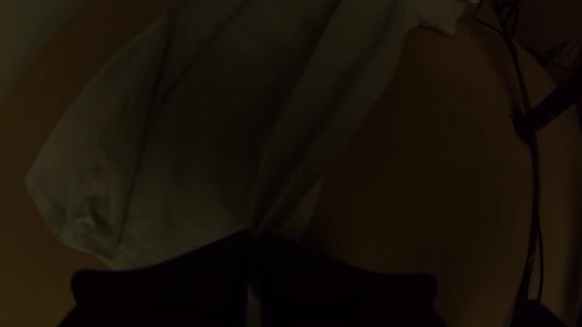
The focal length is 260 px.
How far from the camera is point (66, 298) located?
14.3cm

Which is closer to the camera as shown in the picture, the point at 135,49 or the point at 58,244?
the point at 58,244

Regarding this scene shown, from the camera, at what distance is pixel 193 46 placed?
23.2 cm

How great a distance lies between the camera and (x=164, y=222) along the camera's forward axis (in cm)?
17.7

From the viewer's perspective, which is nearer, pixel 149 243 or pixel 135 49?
pixel 149 243

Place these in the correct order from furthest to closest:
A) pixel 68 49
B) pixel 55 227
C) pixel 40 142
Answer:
pixel 68 49 → pixel 40 142 → pixel 55 227

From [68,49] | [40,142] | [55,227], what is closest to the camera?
[55,227]

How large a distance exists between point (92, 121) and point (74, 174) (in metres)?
0.055

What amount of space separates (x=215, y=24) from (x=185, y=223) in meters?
0.207

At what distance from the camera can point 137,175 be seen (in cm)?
18.9

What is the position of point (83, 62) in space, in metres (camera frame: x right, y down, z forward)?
(-0.265, -0.137, 0.240)

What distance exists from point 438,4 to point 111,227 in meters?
0.449

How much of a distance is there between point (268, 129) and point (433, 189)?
5.89 inches

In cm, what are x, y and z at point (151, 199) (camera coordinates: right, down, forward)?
(-10.9, 2.9, 18.3)

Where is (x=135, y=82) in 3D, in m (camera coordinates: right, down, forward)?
(-0.142, -0.078, 0.202)

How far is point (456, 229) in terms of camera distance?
187mm

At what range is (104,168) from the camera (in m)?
0.178

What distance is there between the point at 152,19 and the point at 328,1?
225 millimetres

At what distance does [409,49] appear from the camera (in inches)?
9.73

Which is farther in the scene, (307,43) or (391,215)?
(307,43)

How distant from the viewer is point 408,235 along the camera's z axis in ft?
0.603

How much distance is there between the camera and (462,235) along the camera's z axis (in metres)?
0.185

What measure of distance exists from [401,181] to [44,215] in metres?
0.324
